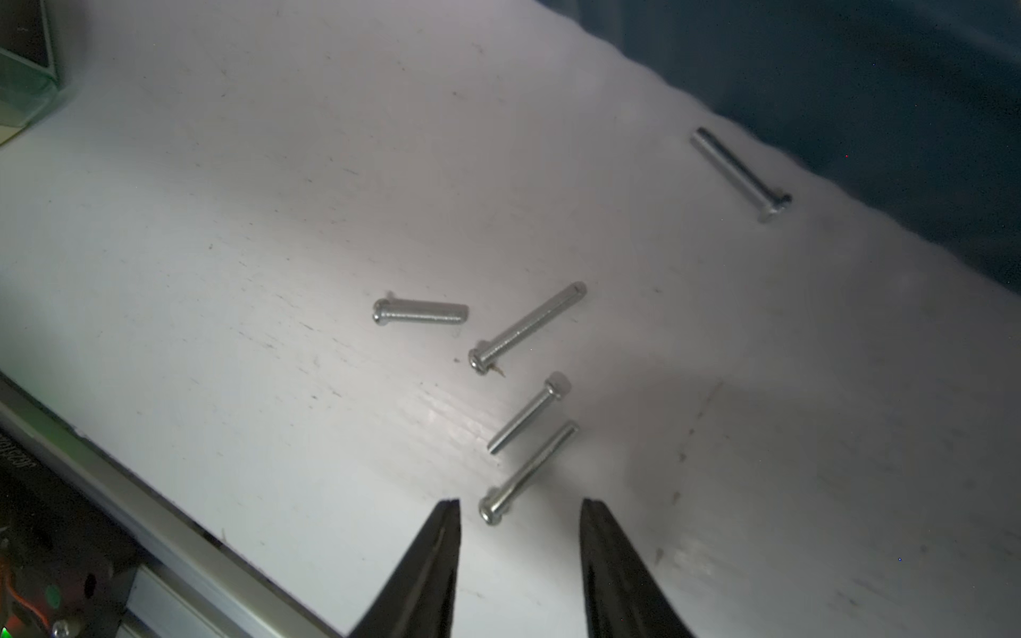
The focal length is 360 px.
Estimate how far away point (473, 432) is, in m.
0.129
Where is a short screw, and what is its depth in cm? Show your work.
Pixel: (554, 388)
Edges: (490, 452), (565, 378)
Apparent span = √((565 - 490)² + (452 - 378)²) = 105 px
Actual span ≈ 3.6 cm
Depth = focal length · actual span / apparent span = 360 · 3.6 / 105 = 12.3 cm
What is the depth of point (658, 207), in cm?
11.5
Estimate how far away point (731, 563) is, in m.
0.111
